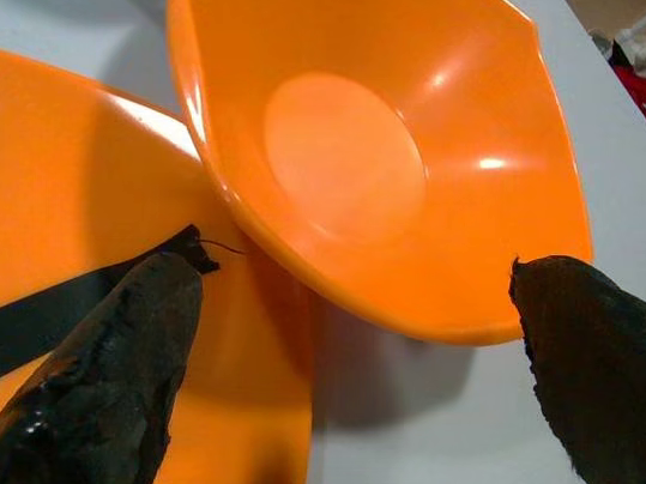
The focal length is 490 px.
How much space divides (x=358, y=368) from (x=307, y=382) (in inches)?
1.20

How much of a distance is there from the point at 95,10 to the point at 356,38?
0.348ft

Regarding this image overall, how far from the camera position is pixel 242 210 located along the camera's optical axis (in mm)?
110

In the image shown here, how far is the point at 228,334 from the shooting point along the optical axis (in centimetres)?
14.6

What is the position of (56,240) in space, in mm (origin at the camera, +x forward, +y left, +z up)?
(136, 74, 0)

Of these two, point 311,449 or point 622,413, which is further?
point 311,449

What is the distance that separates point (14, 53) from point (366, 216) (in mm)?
133

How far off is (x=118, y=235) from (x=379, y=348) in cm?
9.9

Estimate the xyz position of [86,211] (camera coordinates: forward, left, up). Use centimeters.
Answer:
(14.3, 6.9, 0.9)

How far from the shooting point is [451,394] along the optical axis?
192 mm

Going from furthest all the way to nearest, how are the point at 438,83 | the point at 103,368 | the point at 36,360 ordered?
the point at 438,83
the point at 36,360
the point at 103,368

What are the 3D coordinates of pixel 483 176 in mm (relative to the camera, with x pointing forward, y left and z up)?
(221, -73, 29)

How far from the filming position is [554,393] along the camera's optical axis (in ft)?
0.283

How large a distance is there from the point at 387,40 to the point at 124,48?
0.115m

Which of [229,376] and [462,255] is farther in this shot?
[462,255]

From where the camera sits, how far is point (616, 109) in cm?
39.6

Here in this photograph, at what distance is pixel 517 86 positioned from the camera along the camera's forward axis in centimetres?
22.2

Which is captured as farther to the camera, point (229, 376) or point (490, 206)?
point (490, 206)

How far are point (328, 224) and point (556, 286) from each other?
11.3 cm

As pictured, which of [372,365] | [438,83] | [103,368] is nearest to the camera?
[103,368]

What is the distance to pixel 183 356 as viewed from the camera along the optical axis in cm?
8.7

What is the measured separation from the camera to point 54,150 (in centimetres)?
14.2

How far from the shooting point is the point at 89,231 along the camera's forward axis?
0.141 m
